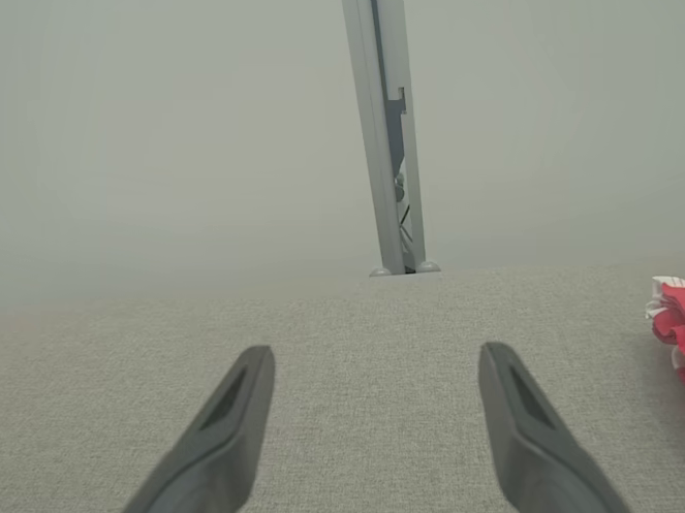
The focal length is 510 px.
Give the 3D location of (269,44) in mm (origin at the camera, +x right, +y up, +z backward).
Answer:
(-97, 277, -712)

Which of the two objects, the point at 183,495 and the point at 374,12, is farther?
the point at 374,12

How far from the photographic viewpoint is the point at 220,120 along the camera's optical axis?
76.0 centimetres

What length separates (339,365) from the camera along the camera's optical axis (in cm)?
36.8

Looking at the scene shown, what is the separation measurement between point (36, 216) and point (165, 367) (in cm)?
59.4

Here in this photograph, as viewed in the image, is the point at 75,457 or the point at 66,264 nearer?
the point at 75,457

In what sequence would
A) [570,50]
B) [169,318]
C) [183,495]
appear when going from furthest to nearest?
[570,50], [169,318], [183,495]

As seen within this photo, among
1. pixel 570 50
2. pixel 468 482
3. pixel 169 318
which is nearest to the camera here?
pixel 468 482

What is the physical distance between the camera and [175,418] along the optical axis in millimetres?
342

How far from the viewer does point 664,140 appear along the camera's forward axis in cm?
69.0

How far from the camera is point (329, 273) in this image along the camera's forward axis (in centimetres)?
83.9

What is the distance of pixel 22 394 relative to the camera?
0.403m

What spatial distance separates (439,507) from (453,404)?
77 mm

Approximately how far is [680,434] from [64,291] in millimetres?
932

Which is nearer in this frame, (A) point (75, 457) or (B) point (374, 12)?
(A) point (75, 457)

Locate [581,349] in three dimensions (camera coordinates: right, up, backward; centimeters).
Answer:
(16.6, -6.5, -34.5)

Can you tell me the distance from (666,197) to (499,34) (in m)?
0.333

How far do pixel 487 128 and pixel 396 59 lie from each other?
153 millimetres

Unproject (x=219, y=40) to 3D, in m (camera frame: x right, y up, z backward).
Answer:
(-0.163, 0.283, -0.717)

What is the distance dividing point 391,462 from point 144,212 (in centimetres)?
67.8

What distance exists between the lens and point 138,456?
31.3cm

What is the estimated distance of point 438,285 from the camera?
475 millimetres

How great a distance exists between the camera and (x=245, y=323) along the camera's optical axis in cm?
46.1
